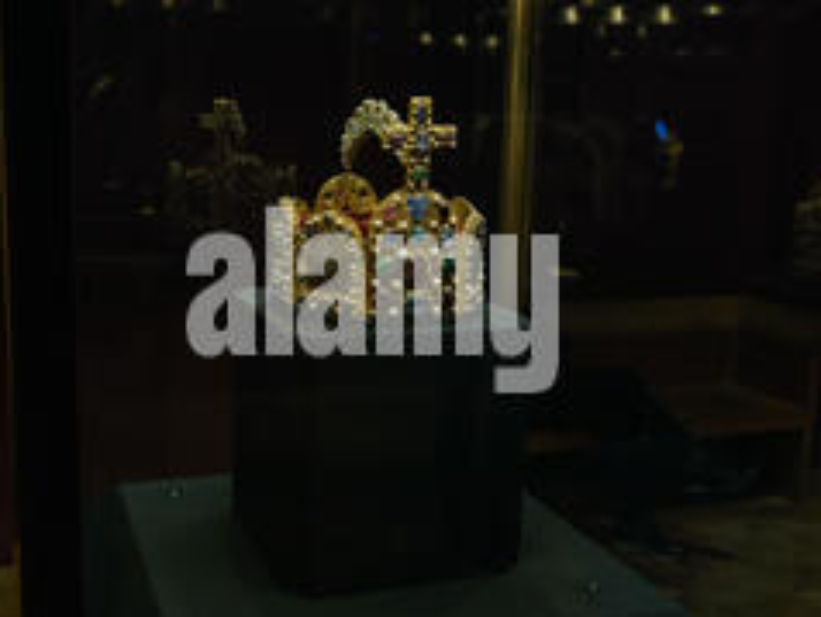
Width of the cross on top of crown near <419, 143> please.

0.08m

Please report the distance between the lens and the glass panel near <422, 460>.

1.28m

0.2m: is the black pedestal wider than that?

yes

Depth reading at the cross on top of crown near <419, 143>?

1.39m

To pick up the gold crown near <398, 205>, how wide is it across?

0.23m

I'm curious how long the cross on top of crown near <419, 143> is.

0.11m

